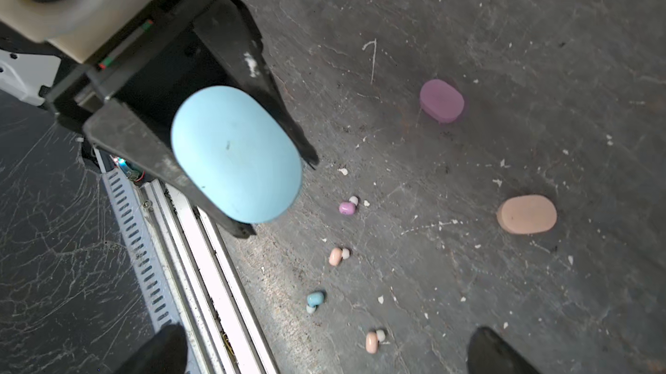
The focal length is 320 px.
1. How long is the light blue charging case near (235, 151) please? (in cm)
5.9 cm.
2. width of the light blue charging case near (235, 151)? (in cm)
4.0 cm.
